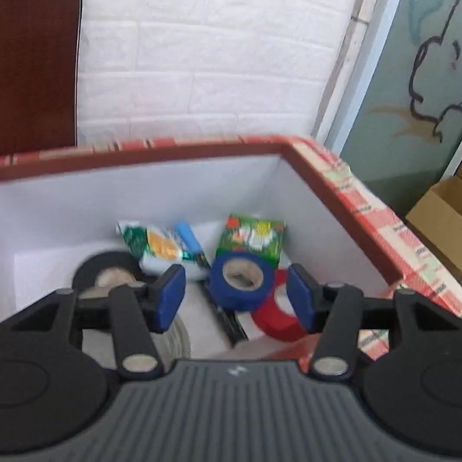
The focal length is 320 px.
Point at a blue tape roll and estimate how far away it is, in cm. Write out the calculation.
Pixel: (229, 297)
Endpoints: (209, 277), (272, 285)
Size in the image = √((272 − 209)² + (285 − 277)²) = 64 px
True size ≈ 5.5 cm
Distance = focal length × true size ÷ size in the image = 320 × 5.5 ÷ 64 = 27.5 cm
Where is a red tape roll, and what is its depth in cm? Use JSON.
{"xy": [280, 324], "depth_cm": 25.1}
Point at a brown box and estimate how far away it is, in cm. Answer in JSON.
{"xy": [458, 219], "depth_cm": 91.2}
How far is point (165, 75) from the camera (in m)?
0.453
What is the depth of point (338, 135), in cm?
67.7
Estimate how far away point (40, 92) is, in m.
0.348
